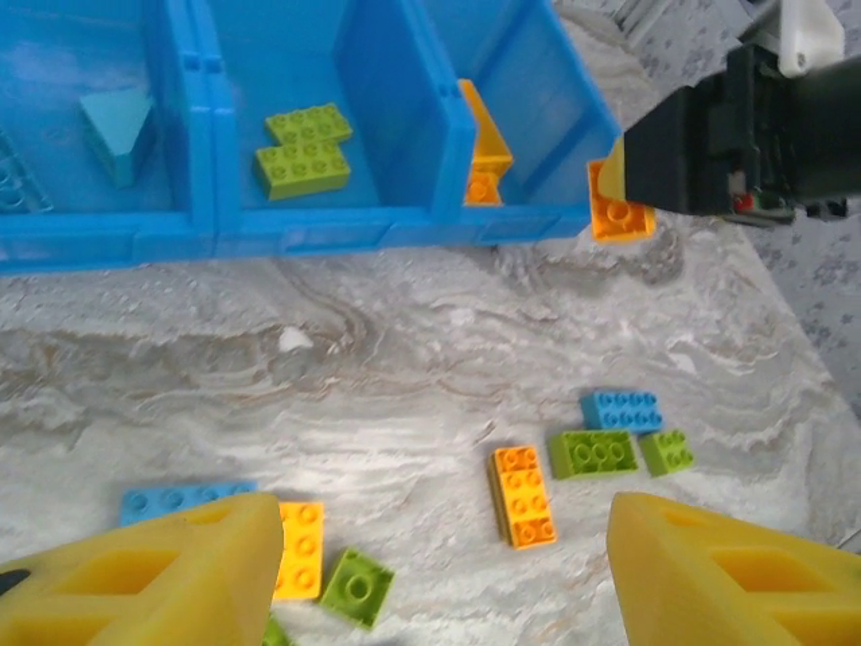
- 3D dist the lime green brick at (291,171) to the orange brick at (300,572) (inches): 10.4
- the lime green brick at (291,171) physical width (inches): 1.3
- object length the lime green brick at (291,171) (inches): 2.6
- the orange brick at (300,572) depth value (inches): 10.8
